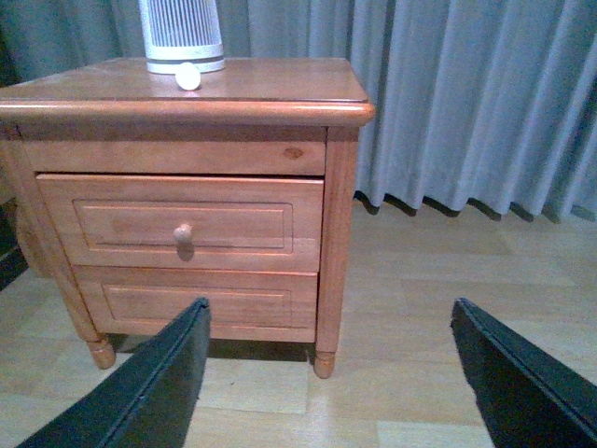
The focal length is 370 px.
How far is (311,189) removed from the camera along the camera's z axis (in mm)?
490

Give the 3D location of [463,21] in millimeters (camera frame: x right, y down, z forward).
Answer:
(415, -522, 929)

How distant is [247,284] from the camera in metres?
0.583

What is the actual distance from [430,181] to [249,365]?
824 millimetres

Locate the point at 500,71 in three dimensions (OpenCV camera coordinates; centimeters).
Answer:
(53.3, -41.5, 97.2)

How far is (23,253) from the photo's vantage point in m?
0.970

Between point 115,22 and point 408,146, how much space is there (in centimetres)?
88.9

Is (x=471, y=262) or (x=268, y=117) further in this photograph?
(x=471, y=262)

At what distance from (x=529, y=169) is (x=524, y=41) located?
0.383 metres

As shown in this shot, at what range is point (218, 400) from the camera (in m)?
0.658

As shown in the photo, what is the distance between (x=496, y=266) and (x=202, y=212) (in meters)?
0.838

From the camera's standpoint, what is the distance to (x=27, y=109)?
440 millimetres

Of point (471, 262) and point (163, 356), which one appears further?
point (471, 262)

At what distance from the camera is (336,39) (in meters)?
0.974

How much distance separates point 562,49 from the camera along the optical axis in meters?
0.964

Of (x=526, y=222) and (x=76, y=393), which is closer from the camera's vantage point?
(x=76, y=393)

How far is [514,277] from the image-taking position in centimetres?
96.1

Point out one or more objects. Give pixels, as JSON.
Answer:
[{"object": "wooden floor", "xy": [444, 318]}]
